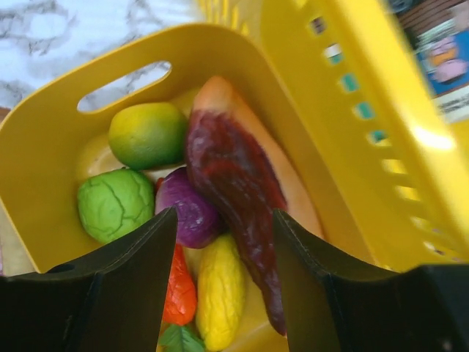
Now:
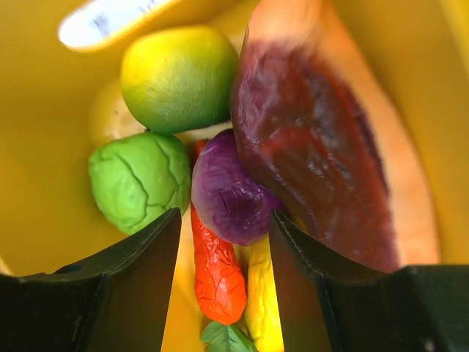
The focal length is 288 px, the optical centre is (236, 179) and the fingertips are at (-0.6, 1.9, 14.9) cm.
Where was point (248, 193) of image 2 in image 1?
[195, 204]
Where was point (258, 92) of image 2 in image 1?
[199, 138]
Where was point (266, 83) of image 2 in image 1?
[204, 133]
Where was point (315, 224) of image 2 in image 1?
[240, 223]
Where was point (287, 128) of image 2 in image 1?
[218, 160]
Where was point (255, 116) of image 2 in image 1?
[198, 152]
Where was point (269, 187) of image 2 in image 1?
[208, 198]
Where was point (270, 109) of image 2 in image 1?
[207, 148]
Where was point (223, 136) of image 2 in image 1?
[177, 171]
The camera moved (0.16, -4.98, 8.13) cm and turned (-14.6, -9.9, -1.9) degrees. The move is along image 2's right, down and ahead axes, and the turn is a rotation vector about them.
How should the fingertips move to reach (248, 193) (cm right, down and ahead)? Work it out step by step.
Same point in image 1: (195, 204)
Lens distortion: small
Corrected for the turn = (195, 204) rotated by (14.6, 9.9, 1.9) degrees = (246, 129)
Parallax in y = 129 - 193 = -64 px
Pixels from centre = 129 - 179 = -50 px
Depth = (focal length * move down - pixels from centre * move ahead) / parallax = (288 * (-4.98) - (-50) * 8.13) / (-64) = (-1434.24 - (-406.5)) / (-64) = -1027.74 / (-64) = 16.1 cm
Right of the camera = (x - centre x) * depth / focal length = (248 - 236) * 16.1 / 288 = 0.7 cm
Down from the camera = (y - centre y) * depth / focal length = (193 - 179) * 16.1 / 288 = 0.8 cm
Offset = (right, down, depth) - fingertips = (0.7, 0.8, 16.1) - (-0.6, 1.9, 14.9) = (1.3, -1.1, 1.2) cm
Between the fingers? maybe
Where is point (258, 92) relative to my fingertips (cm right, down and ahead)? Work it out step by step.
Same point in image 1: (199, 138)
Lens distortion: small
Corrected for the turn = (199, 138) rotated by (14.6, 9.9, 1.9) degrees = (251, 58)
Parallax in y = 58 - 92 = -34 px
Pixels from centre = 58 - 179 = -121 px
Depth = (focal length * move down - pixels from centre * move ahead) / parallax = (288 * (-4.98) - (-121) * 8.13) / (-34) = (-1434.24 - (-983.73)) / (-34) = -450.51 / (-34) = 13.3 cm
Right of the camera = (x - centre x) * depth / focal length = (258 - 236) * 13.3 / 288 = 1.0 cm
Down from the camera = (y - centre y) * depth / focal length = (92 - 179) * 13.3 / 288 = -4.0 cm
Offset = (right, down, depth) - fingertips = (1.0, -4.0, 13.3) - (-0.6, 1.9, 14.9) = (1.6, -5.9, -1.6) cm
Between the fingers? no
